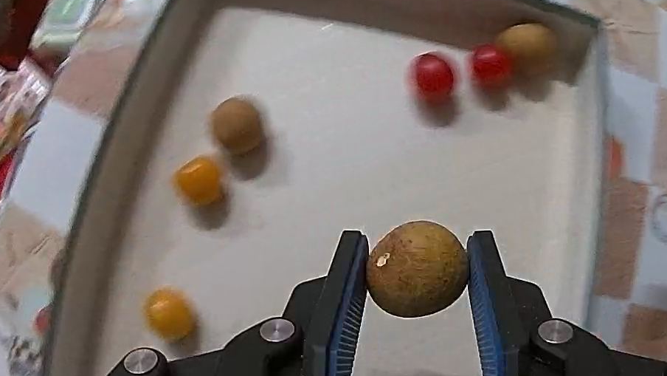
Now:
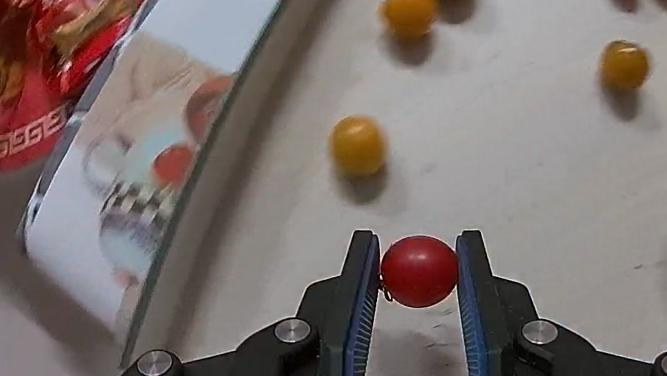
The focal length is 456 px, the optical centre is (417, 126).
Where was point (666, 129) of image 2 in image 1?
hidden
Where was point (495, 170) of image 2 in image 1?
hidden
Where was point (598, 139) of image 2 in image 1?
hidden
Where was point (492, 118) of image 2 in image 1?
[289, 273]
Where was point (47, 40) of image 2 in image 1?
out of view
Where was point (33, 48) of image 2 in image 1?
out of view
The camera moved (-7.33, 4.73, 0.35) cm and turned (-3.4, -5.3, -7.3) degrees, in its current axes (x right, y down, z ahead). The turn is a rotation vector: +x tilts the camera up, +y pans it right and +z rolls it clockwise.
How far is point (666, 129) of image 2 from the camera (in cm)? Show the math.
Match in image 1: hidden, so can't triangulate
Estimated depth: about 18.9 cm
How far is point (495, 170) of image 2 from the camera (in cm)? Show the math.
Match in image 1: hidden, so can't triangulate
Estimated depth: about 17.5 cm
